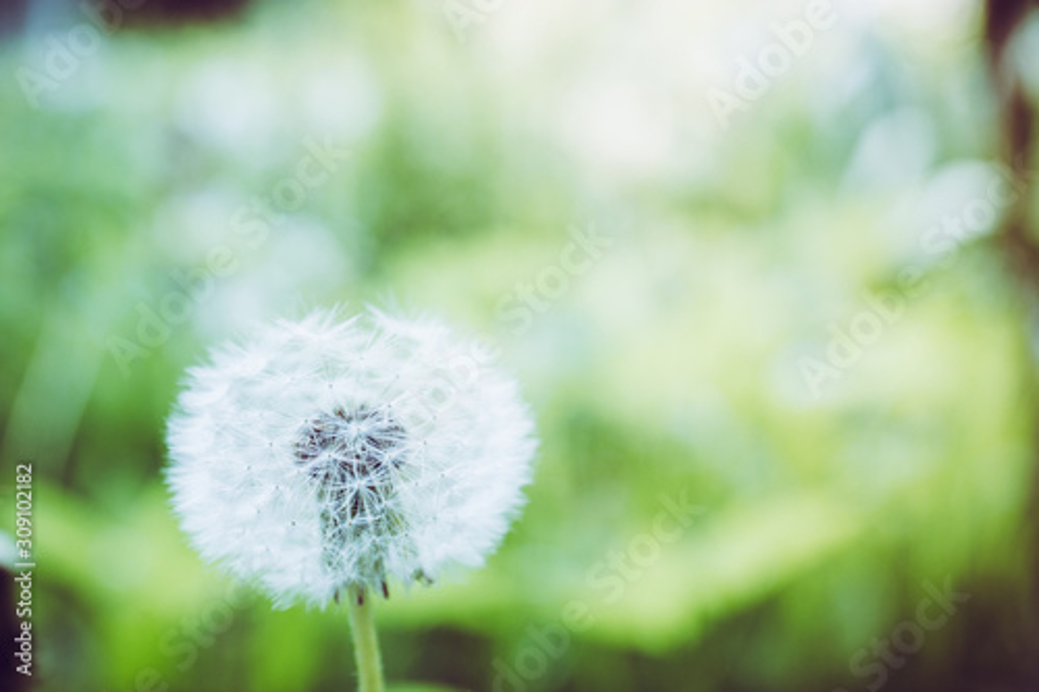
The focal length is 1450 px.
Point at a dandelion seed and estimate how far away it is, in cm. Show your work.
Location: (348, 456)
Edges: (169, 468), (535, 443)
Span in the image = sqrt((535 - 169)^2 + (468 - 443)^2) = 367 px
Actual span: about 4.5 cm
Distance = focal length * actual span / span in the image = 1450 * 4.5 / 367 = 17.8 cm
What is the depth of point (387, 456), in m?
0.174
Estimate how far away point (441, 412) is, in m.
0.181
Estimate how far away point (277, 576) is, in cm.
17.1
